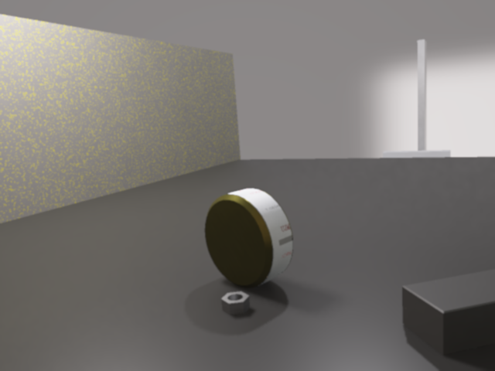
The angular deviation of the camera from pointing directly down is 80°.
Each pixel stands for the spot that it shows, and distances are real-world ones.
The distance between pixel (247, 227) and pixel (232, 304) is 2.5 inches.
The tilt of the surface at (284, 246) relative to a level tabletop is 88°.
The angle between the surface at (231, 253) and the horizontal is 90°.
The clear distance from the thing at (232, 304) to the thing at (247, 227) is 0.7 inches.
